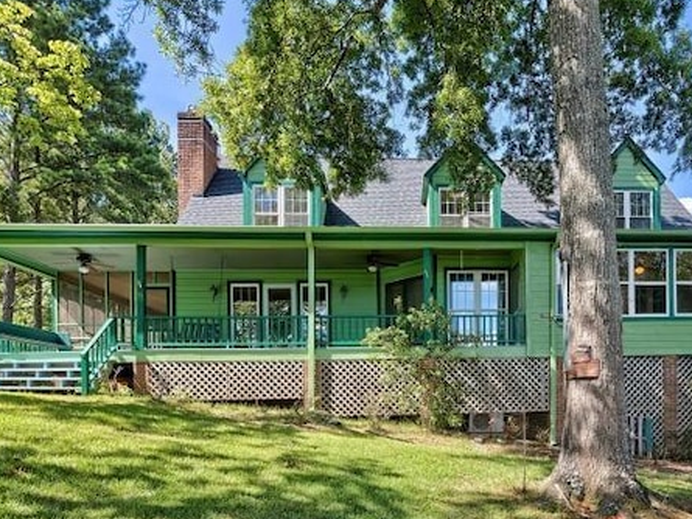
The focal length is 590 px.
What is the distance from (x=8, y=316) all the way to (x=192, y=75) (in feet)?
47.0

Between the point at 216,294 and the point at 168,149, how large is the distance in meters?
31.3

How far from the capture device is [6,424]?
7.95m

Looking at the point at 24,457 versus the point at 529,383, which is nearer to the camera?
the point at 24,457

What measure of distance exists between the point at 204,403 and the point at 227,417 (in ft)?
5.37

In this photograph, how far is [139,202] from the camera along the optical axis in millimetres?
23878

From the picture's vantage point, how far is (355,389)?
476 inches

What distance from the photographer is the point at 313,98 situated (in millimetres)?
9471

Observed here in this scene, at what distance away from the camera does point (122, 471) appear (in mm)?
6381

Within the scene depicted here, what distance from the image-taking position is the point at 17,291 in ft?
97.7

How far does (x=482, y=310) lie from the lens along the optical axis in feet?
46.7

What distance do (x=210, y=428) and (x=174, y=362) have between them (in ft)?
10.8

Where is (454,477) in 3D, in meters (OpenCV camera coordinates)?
(1.33, 2.66, 7.04)

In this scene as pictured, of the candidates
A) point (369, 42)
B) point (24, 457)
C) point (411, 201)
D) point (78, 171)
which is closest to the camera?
point (24, 457)

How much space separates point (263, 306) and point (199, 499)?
10.5 m

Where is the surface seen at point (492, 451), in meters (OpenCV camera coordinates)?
(2.43, 3.19, 9.61)

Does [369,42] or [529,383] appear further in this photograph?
[529,383]

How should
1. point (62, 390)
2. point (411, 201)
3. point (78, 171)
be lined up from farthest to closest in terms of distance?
point (78, 171), point (411, 201), point (62, 390)

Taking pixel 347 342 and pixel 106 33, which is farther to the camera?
pixel 106 33

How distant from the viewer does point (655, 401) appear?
12.1 metres

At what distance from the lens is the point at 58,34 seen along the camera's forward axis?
19.3 metres

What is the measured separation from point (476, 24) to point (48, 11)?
15.1 meters

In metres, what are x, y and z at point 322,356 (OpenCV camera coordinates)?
(-0.47, 2.02, 12.22)
